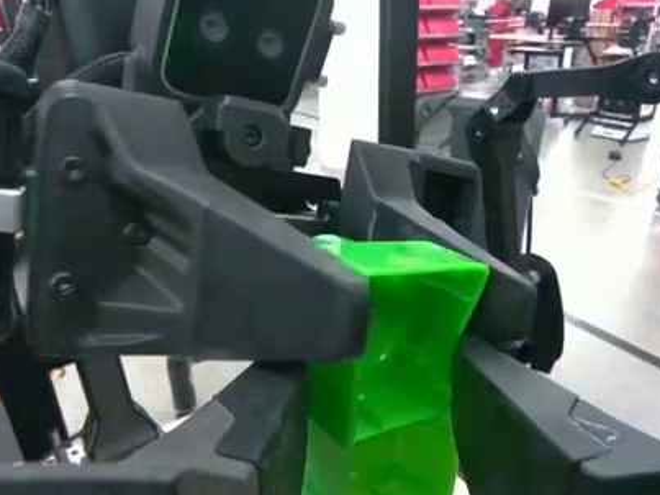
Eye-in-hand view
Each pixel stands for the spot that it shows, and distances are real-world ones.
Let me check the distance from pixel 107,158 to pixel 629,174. 5782 mm.
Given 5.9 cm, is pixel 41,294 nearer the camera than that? No.
